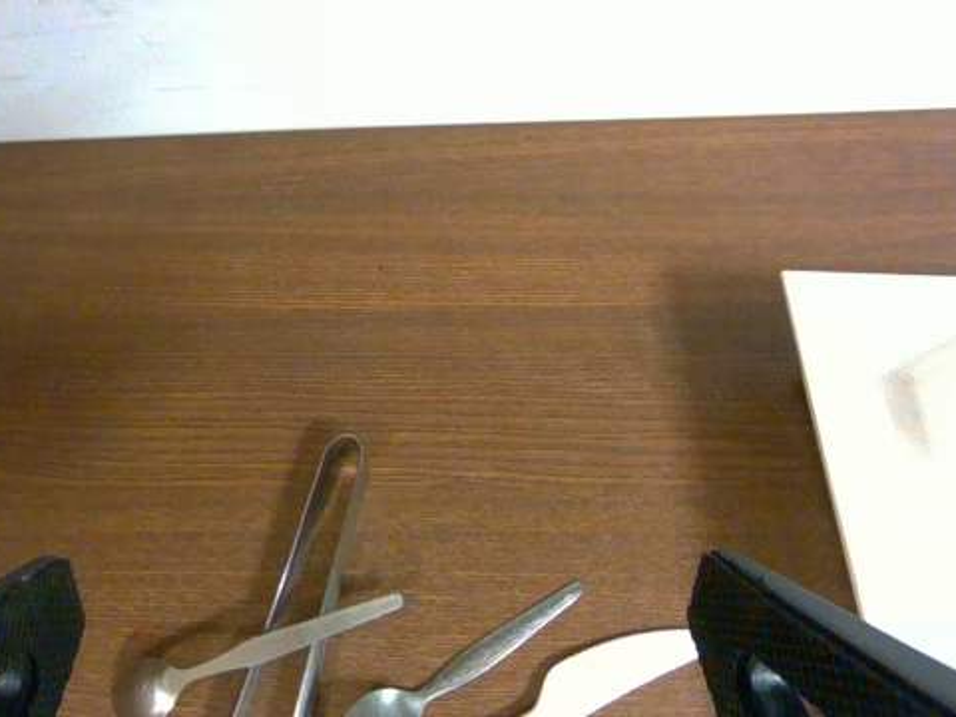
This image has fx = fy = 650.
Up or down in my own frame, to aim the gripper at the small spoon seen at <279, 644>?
In the gripper's own frame, pointing straight at the small spoon seen at <279, 644> requires the gripper to move down.
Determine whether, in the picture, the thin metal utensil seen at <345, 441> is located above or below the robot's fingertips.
In the picture, the thin metal utensil seen at <345, 441> is above the robot's fingertips.
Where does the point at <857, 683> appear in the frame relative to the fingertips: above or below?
The point at <857, 683> appears below the fingertips in the frame.
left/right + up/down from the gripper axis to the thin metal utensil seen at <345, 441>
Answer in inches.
In gripper coordinates, pointing the fingers straight at the thin metal utensil seen at <345, 441> calls for a shift of 0.9 inches left and 4.6 inches down.
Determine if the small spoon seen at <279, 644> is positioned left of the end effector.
yes
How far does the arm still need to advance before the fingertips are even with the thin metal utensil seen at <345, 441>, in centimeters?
Along the gripper's pointing direction, the thin metal utensil seen at <345, 441> lies ahead of the fingertips by 21.8 centimeters.
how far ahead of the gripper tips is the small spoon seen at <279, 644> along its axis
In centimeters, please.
Along where the gripper points, the separation between its tips and the small spoon seen at <279, 644> is 13.0 centimeters.
